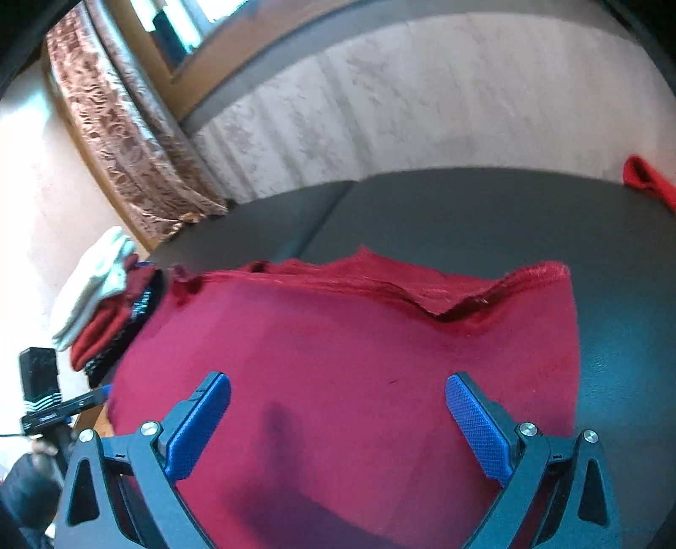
Prompt: Are the camera and the spot at (316, 385) separated by more than 0.07 meters?
A: No B: Yes
Response: B: Yes

Prompt: What's the distance to the spot at (515, 224) from the camera position?
A: 1.808 meters B: 0.921 meters C: 0.239 meters D: 0.469 meters
Response: C: 0.239 meters

Prompt: How distant is the spot at (559, 252) from the spot at (311, 395)?
A: 0.264 meters B: 0.045 meters C: 0.147 meters D: 0.082 meters
Response: A: 0.264 meters

Prompt: I need the actual distance from the spot at (515, 224) to the spot at (475, 160), not the on-screen one.
A: 0.050 meters B: 0.191 meters C: 0.123 meters D: 0.079 meters
Response: B: 0.191 meters

Prompt: Please give distance of the spot at (428, 179) from the spot at (316, 385).
A: 0.661 meters B: 2.236 meters C: 1.216 meters D: 0.359 meters
Response: D: 0.359 meters

Prompt: Quick one: depth of the spot at (475, 160)?
A: 0.355 meters B: 0.162 meters
Response: A: 0.355 meters

Prompt: Tell me the distance between the camera and the spot at (311, 395).
A: 0.164 meters B: 0.331 meters C: 0.668 meters
Response: A: 0.164 meters

Prompt: Report the depth value at the spot at (428, 179).
A: 0.914 meters B: 0.374 meters C: 0.585 meters
Response: B: 0.374 meters

